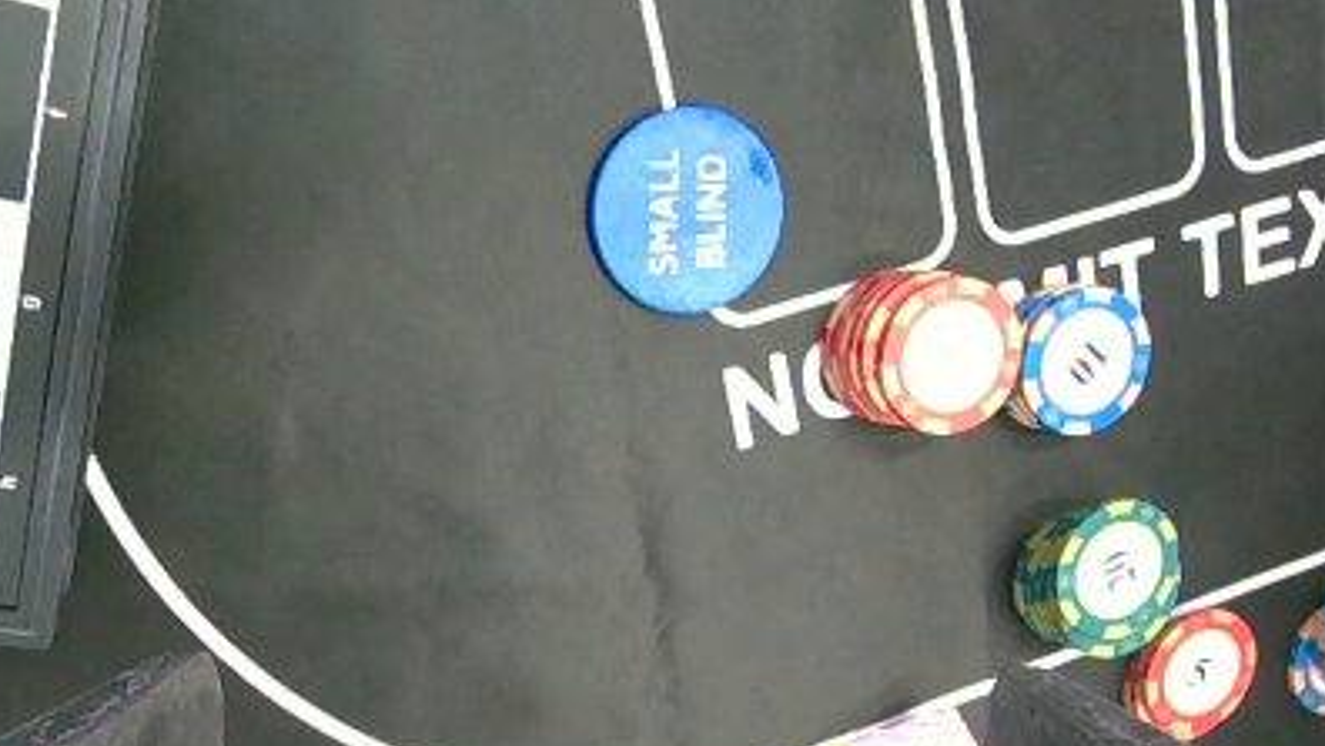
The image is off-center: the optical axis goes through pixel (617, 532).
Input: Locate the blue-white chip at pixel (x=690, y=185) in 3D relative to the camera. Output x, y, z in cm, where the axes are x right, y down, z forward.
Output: (1.7, -8.3, 31.4)
